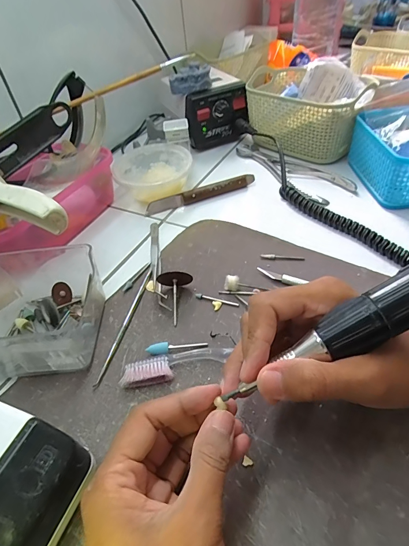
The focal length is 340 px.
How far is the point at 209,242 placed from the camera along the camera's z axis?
378mm

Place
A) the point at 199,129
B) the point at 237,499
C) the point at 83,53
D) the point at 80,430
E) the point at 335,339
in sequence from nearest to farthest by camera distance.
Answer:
the point at 335,339, the point at 237,499, the point at 80,430, the point at 199,129, the point at 83,53

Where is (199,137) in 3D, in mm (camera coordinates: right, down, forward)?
(-8, -211, 528)

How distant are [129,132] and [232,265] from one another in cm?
47.6

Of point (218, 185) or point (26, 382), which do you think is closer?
point (26, 382)

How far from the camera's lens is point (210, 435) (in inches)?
6.98

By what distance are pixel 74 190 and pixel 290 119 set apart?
0.29 m

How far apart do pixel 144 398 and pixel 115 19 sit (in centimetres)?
68.2

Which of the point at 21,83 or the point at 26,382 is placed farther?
the point at 21,83

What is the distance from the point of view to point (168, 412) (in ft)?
0.61

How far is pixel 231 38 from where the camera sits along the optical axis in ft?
2.20

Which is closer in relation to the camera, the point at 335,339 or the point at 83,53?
the point at 335,339

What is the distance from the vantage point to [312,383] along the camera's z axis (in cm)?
16.5

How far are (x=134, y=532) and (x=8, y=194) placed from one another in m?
0.27

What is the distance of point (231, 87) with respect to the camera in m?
0.49

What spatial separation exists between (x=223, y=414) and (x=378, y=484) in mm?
107

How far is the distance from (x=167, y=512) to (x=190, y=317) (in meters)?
0.17

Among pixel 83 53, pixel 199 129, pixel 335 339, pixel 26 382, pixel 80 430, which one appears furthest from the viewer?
pixel 83 53

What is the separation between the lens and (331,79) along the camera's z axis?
1.620 ft

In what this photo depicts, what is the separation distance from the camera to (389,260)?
1.101 ft

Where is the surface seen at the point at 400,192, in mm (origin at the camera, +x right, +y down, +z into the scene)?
(218, -89, 377)

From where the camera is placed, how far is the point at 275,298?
0.627 ft

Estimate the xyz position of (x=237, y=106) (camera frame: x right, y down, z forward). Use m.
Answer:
(0.050, -0.251, 0.512)
